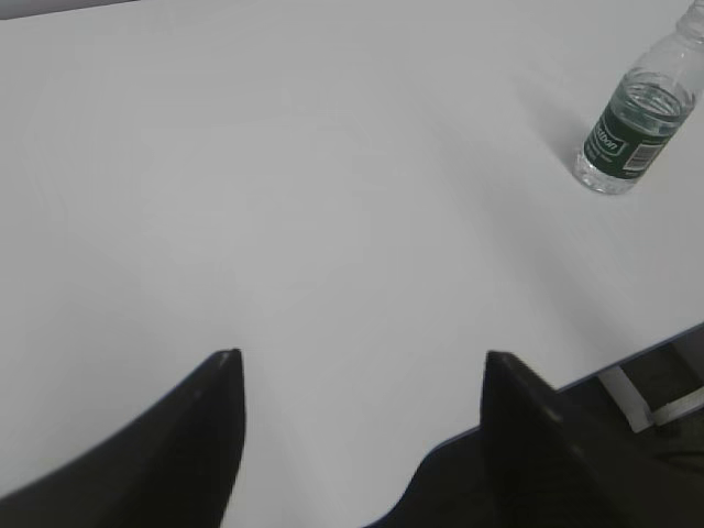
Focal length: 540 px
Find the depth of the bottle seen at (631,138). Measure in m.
Approximately 0.448 meters.
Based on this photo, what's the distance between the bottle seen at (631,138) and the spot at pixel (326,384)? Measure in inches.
12.5 inches or so.
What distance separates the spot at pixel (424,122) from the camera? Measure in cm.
I'd estimate 55.4 centimeters.
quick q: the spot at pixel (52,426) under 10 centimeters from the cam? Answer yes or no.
no
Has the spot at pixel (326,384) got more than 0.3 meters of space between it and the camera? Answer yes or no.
yes
